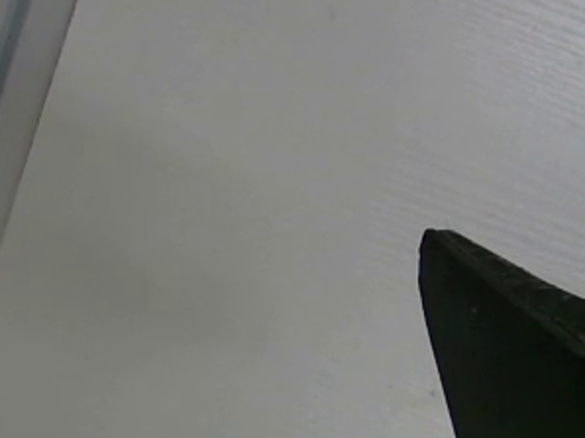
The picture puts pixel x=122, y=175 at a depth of 32.5 centimetres.
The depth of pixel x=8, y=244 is 33.3 centimetres.
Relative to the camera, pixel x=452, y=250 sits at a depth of 13.5 centimetres.
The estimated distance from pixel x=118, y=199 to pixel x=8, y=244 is 5.5 centimetres.
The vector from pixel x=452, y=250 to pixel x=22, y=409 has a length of 27.3 centimetres.
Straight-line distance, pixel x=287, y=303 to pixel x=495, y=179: 10.0 centimetres.
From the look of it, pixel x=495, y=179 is 32.0 centimetres from the camera.
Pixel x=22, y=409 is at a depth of 34.8 centimetres.
